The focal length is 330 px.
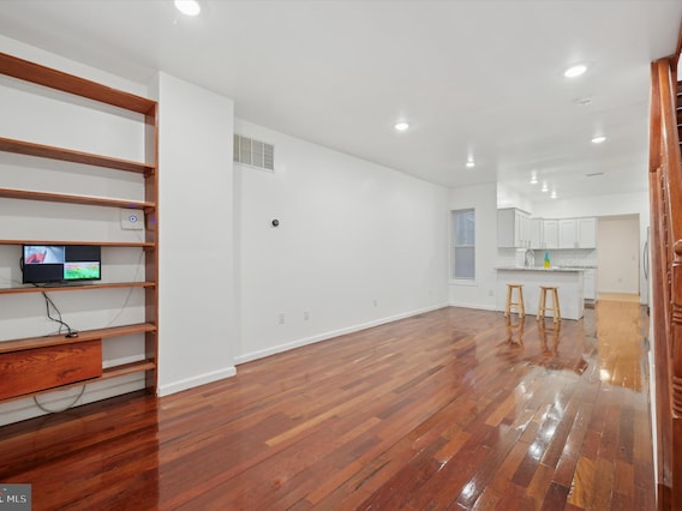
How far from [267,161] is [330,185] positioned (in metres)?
1.20

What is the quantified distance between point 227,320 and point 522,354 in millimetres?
3610

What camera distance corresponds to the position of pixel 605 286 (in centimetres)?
1038

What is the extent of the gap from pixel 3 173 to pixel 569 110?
18.1ft

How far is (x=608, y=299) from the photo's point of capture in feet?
30.4

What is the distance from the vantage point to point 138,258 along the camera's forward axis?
3099mm

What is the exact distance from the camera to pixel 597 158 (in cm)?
585

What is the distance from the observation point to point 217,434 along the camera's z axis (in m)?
2.34

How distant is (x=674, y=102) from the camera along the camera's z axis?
2573mm

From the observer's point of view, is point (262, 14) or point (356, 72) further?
point (356, 72)

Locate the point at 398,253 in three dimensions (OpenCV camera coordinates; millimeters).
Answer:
(1115, -36, 6583)

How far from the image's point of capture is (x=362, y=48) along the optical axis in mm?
2691

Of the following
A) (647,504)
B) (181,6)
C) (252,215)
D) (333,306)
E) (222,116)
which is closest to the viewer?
(647,504)

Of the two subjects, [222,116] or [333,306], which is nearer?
[222,116]

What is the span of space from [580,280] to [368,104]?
5658mm

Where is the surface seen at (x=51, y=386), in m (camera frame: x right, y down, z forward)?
(-2.16, 0.98, 2.42)

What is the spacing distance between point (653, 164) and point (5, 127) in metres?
5.24

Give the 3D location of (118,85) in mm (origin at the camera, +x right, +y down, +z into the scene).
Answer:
(-2065, -1573, 3024)

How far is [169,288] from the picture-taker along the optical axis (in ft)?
9.95

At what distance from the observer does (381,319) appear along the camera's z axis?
6084 millimetres

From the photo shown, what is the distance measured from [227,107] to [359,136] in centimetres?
188

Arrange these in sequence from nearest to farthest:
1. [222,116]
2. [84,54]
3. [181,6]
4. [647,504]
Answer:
[647,504] → [181,6] → [84,54] → [222,116]

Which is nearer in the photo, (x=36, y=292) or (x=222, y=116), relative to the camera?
(x=36, y=292)
